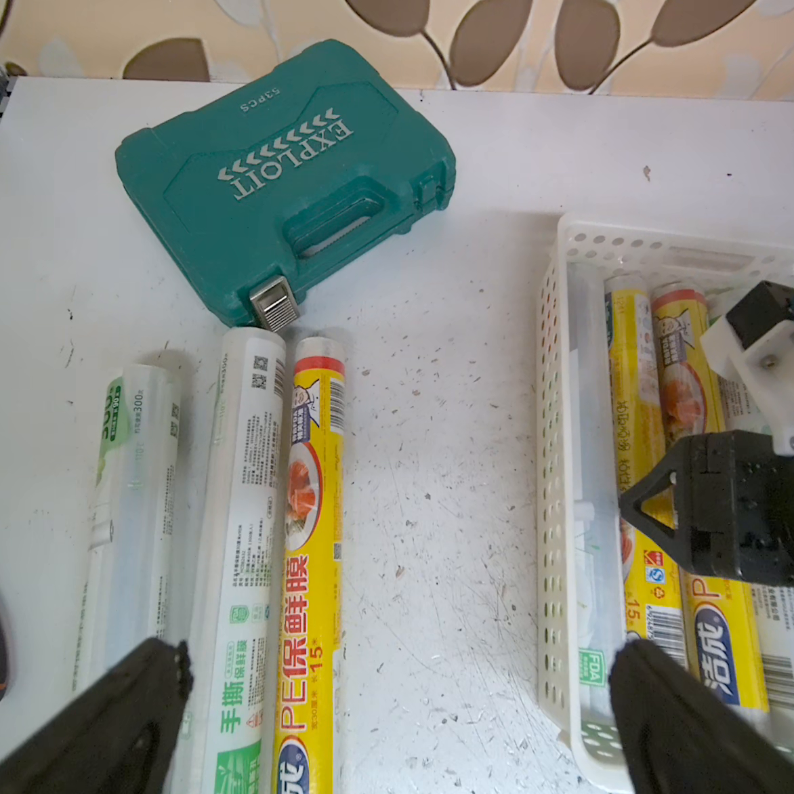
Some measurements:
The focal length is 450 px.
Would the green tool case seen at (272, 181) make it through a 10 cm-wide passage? no
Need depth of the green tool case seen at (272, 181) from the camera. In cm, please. About 37.5 cm from the camera.
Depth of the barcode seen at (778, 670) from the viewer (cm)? 28.1 cm, roughly.
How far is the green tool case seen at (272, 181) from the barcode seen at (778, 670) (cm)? I get 48.1 cm.
